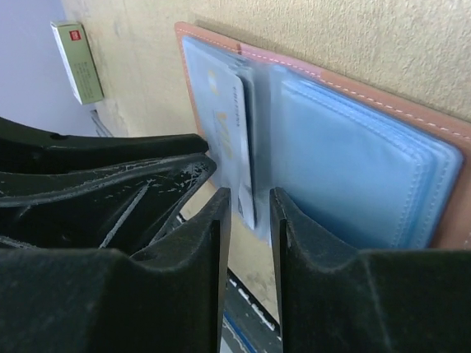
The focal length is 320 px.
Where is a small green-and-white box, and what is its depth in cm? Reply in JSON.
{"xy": [69, 34], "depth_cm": 43.6}
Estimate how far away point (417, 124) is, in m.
0.084
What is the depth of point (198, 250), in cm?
7.8
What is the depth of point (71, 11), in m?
0.488
